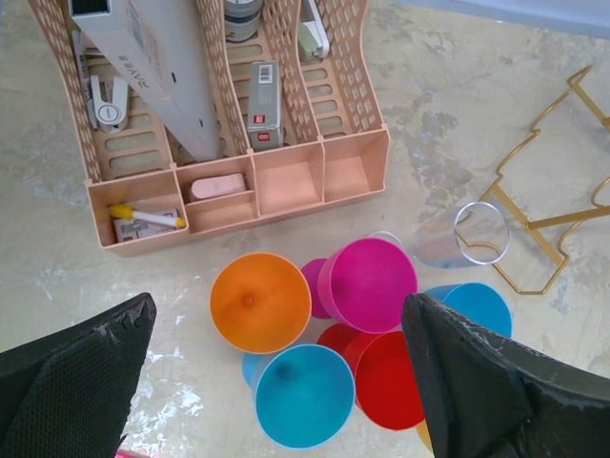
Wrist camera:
Do you know how far the fingertips are from the orange cup at [261, 293] in inches? Roughly is fine. Spell it out.
Answer: Eleven inches.
